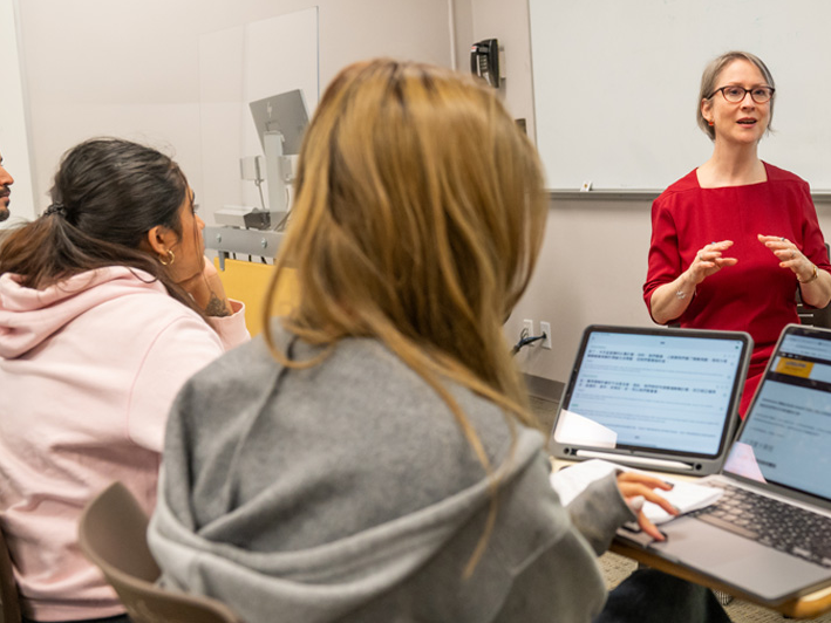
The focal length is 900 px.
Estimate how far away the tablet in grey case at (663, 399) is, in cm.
149.8
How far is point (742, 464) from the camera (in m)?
1.36
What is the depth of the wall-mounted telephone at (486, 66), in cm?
445.7
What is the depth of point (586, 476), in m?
1.37
